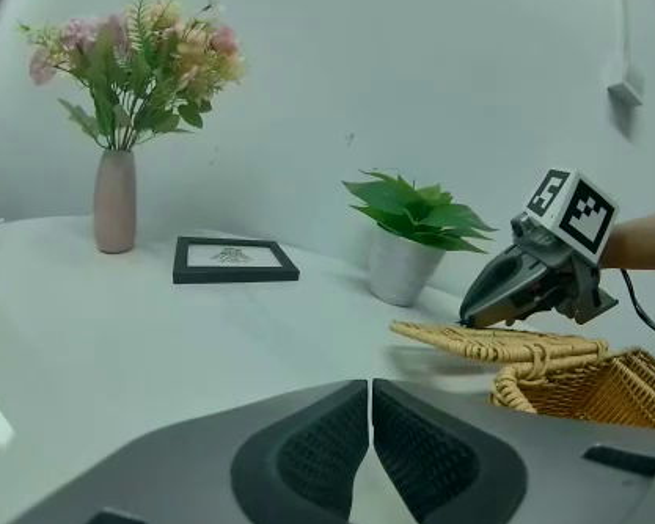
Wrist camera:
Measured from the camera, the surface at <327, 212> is 434 mm away.
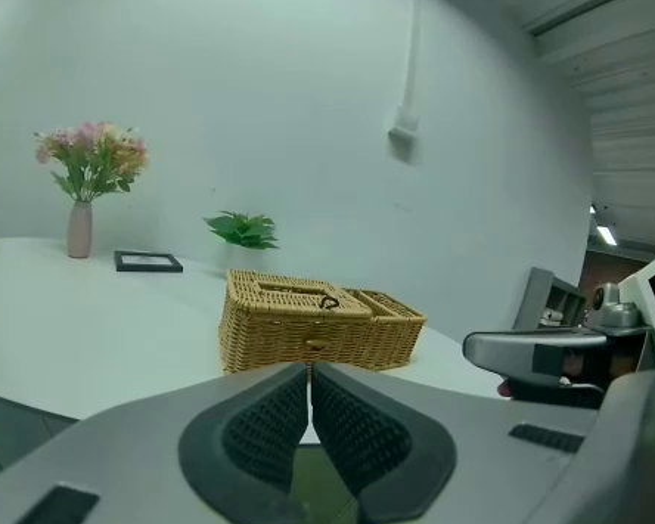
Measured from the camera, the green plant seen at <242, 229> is 519 mm away.
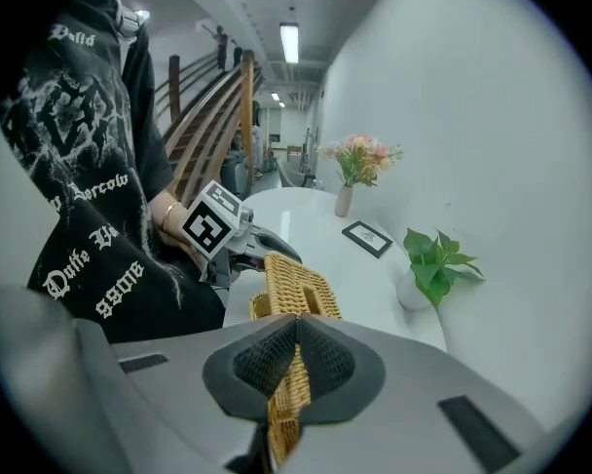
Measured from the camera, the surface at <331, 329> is 78 mm away.
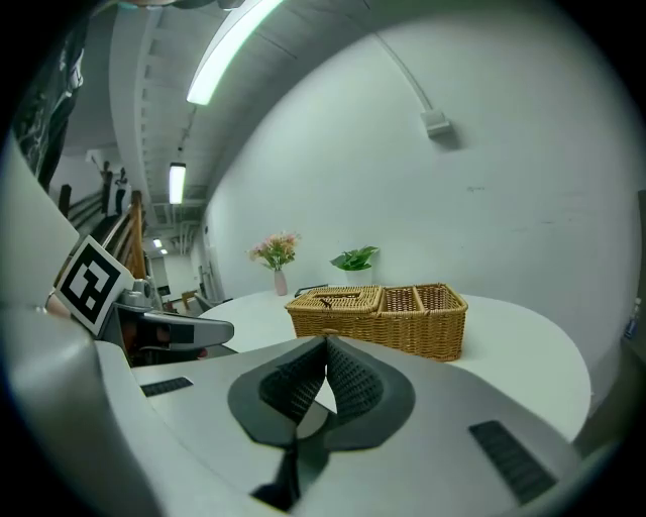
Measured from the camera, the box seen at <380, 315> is 222 mm away.
